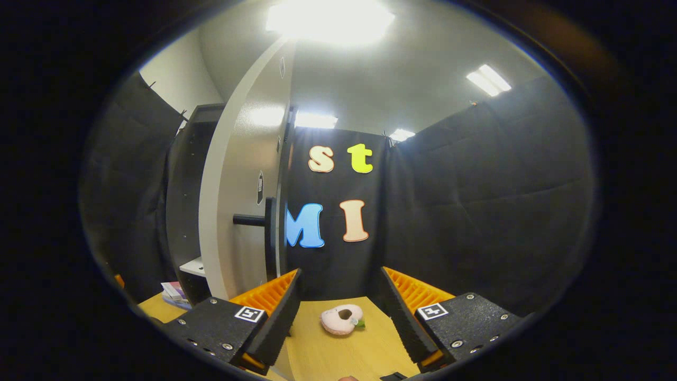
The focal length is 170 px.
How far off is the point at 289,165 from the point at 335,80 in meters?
1.888

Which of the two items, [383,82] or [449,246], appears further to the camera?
[383,82]

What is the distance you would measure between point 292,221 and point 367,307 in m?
0.705

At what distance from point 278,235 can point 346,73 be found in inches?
79.91

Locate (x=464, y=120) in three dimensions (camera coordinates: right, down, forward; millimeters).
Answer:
(747, -499, 714)

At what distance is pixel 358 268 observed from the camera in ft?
3.182

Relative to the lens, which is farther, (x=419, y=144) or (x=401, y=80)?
(x=401, y=80)

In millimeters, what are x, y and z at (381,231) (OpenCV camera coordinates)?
(280, 275, 1065)

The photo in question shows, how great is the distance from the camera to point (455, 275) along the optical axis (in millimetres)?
591

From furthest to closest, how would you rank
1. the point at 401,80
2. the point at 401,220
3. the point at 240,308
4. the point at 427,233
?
the point at 401,80, the point at 401,220, the point at 427,233, the point at 240,308

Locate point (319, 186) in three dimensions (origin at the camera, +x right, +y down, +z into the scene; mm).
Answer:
(-126, -59, 1070)

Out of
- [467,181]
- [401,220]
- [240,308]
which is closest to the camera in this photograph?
[240,308]

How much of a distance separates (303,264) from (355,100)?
224.6 centimetres

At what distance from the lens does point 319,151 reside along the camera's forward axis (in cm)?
115.8

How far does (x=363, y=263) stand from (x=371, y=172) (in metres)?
0.713

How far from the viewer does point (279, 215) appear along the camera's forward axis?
406 millimetres

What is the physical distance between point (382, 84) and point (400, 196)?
1635mm

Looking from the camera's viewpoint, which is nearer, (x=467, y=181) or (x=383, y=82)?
(x=467, y=181)

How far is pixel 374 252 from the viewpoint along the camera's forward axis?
1.014 metres

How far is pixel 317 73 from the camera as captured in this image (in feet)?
4.904

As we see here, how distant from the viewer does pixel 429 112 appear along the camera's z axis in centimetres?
197.8

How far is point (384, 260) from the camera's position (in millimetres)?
985

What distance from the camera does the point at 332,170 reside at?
3.717 ft
